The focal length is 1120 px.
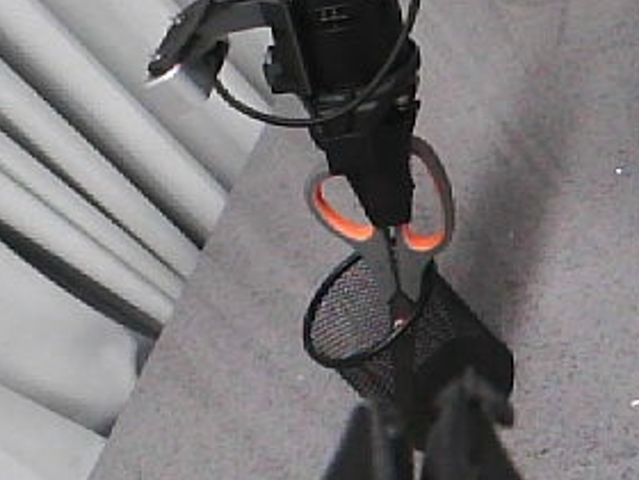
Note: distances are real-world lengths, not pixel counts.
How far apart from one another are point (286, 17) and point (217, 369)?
0.411m

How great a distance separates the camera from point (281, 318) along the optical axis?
0.855 metres

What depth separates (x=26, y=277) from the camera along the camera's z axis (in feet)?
2.963

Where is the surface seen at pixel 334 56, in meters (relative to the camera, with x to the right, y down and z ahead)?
(0.007, -0.085, 0.517)

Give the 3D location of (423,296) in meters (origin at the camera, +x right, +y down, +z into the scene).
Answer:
(0.057, 0.030, 0.612)

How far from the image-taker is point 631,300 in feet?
2.112

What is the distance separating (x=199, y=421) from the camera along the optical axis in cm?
82.8

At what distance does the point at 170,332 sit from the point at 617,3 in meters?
0.447

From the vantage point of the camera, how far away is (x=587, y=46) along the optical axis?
2.754 feet

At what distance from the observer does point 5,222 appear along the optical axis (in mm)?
888

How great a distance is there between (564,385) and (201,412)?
0.305 meters

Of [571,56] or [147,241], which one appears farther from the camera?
[147,241]

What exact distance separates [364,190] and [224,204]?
0.481 m

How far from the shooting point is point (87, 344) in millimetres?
943

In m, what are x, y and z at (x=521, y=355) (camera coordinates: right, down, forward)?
(0.121, 0.069, 0.671)

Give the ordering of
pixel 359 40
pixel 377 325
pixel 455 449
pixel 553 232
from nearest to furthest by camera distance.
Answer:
pixel 455 449, pixel 359 40, pixel 377 325, pixel 553 232

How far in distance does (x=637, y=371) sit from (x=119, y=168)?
0.547 metres

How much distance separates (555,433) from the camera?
61.5 centimetres

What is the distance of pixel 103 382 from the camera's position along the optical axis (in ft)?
3.118

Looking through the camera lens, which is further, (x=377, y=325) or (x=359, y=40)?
(x=377, y=325)

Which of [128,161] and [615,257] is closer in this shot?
[615,257]

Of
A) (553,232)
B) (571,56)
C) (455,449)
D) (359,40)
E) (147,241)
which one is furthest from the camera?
(147,241)

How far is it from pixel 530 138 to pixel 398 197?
0.265 metres
